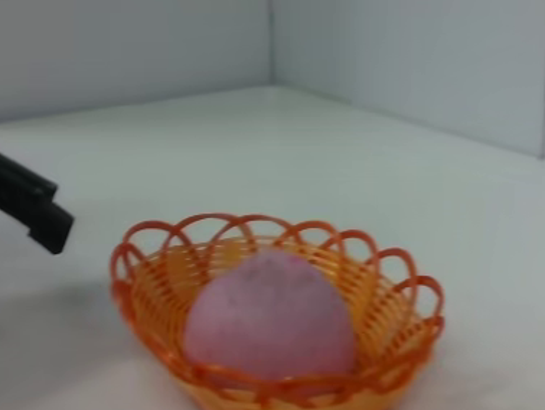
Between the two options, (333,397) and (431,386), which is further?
(431,386)

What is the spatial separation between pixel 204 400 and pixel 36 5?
637 millimetres

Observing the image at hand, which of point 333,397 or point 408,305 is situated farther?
point 408,305

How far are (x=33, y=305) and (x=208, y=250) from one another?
0.097 meters

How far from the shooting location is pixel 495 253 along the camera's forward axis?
0.506 metres

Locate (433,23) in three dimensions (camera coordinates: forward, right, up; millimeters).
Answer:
(757, 140, 158)

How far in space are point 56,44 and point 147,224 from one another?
511mm

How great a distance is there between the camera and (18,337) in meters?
0.424

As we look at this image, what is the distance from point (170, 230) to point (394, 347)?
13.4cm

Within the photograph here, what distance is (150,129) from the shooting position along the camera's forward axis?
81.9 centimetres

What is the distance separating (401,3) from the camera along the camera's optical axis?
78.9 centimetres

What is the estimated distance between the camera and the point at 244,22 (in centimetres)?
98.1

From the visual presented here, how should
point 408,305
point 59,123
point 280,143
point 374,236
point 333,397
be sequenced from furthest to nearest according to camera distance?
point 59,123, point 280,143, point 374,236, point 408,305, point 333,397

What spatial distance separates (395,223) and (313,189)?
8.9 cm

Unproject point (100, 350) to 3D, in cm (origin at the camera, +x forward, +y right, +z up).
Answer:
(40.8, -8.0, -6.7)

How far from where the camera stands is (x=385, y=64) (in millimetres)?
829

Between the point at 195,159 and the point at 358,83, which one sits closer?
the point at 195,159

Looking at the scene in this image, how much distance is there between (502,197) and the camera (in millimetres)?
602

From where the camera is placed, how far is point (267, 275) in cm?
32.7

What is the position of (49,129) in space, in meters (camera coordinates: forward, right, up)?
(0.831, -0.212, 0.072)

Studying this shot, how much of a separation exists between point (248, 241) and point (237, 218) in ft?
0.043

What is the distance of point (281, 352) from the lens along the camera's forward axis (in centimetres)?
31.1

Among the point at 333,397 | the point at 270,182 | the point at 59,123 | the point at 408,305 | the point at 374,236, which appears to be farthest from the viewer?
the point at 59,123
